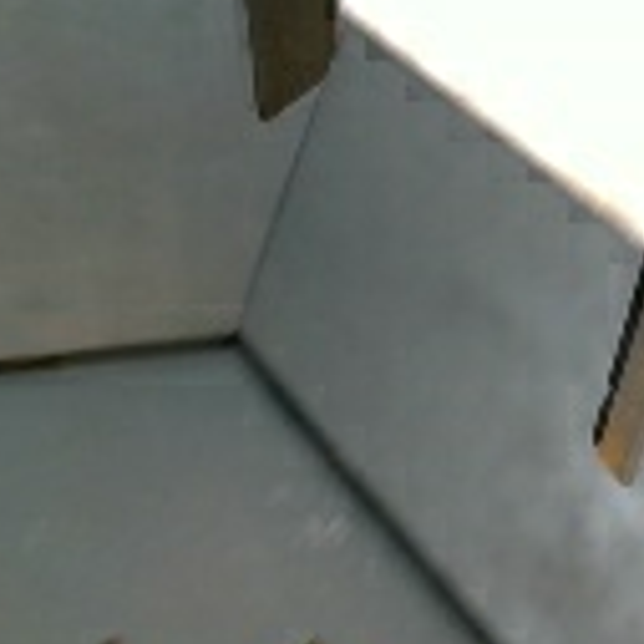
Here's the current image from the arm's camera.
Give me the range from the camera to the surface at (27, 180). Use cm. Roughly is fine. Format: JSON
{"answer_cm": 44}
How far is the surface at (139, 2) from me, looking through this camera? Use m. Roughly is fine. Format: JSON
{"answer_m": 0.51}
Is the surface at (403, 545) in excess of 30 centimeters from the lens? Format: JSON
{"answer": true}
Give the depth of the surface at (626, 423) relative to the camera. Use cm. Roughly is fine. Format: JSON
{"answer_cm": 12}
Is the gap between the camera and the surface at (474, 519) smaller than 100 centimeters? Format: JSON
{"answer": true}
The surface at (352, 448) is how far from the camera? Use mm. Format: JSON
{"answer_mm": 464}
